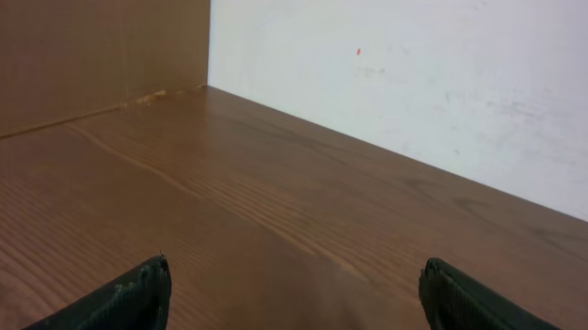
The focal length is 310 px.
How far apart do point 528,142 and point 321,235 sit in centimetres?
39.7

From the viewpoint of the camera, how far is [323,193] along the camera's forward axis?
1.475 feet

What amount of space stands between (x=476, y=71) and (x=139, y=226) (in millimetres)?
542

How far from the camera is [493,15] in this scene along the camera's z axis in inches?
18.06

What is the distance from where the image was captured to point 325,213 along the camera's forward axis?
40.9 centimetres

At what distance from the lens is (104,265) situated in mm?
285

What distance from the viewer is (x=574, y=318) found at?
0.32 m

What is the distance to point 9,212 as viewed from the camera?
0.32 metres

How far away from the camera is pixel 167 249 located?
12.39 inches

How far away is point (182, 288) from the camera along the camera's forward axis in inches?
11.01

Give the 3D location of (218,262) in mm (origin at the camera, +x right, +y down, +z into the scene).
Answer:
(-77, 100, 311)

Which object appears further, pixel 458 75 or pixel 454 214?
pixel 458 75

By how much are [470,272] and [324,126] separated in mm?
397

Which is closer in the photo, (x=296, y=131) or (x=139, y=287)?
(x=139, y=287)

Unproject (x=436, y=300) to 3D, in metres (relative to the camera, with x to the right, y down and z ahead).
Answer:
(0.040, 0.038, 0.085)

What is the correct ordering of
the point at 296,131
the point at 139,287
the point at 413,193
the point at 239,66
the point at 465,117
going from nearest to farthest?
the point at 139,287 → the point at 413,193 → the point at 465,117 → the point at 296,131 → the point at 239,66

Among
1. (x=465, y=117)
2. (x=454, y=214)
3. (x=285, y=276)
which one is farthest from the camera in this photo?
(x=465, y=117)

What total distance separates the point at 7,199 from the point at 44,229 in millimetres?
74

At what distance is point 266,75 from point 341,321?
0.53 metres

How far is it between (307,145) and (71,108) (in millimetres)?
402

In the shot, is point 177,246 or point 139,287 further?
point 177,246

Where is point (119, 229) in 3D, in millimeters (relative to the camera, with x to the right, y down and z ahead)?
(-188, 70, 326)

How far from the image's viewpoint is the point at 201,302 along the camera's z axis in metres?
0.27
